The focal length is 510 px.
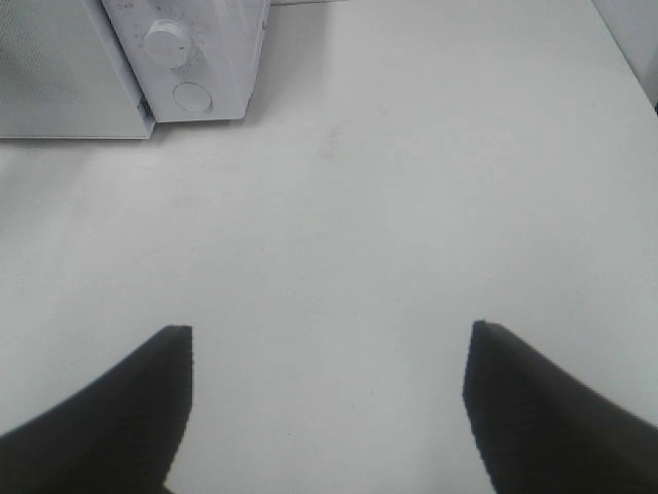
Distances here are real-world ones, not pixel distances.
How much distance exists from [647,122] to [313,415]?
40.6cm

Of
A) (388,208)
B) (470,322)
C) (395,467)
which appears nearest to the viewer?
(395,467)

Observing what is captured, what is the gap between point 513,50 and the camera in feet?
1.881

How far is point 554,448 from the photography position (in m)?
0.082

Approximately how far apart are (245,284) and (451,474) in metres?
0.198

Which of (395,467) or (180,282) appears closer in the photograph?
(395,467)

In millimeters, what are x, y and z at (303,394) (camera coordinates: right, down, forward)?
(-17, 112, 345)

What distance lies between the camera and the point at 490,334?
109mm

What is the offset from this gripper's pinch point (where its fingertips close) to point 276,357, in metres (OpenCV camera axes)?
(-0.037, 0.061, 0.243)

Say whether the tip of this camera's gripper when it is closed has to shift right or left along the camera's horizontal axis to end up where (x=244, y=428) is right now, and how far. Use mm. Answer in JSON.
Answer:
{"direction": "left", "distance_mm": 55}

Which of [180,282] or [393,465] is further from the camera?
[180,282]

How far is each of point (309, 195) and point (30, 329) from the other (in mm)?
244

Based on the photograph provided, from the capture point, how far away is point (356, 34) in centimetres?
61.7

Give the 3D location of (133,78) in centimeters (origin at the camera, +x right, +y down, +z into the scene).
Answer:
(-18.1, -13.7, 47.8)

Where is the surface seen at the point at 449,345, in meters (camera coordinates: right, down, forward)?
(0.084, 0.083, 0.360)

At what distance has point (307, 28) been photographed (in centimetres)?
63.5

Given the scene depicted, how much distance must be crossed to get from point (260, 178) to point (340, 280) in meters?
0.137

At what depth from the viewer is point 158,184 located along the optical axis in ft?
1.587

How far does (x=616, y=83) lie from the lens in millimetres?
523

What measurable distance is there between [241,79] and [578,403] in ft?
1.492

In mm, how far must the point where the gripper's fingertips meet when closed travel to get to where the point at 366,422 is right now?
231

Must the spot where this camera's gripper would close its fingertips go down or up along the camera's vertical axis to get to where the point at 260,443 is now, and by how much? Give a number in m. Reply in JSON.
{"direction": "down", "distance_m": 0.106}

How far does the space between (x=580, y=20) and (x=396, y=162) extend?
31.5 centimetres

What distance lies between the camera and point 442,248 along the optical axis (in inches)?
16.22

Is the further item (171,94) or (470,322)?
(171,94)

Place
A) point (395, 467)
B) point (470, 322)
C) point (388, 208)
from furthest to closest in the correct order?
1. point (388, 208)
2. point (470, 322)
3. point (395, 467)

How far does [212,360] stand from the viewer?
1.200 ft
